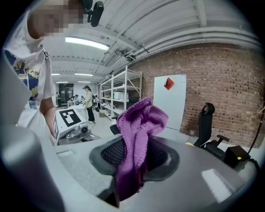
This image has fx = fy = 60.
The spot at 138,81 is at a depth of 203 cm.
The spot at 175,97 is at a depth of 79 cm.
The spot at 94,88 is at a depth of 464 cm.
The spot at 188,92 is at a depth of 105 cm.
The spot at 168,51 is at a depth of 121 cm.
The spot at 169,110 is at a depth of 87 cm.
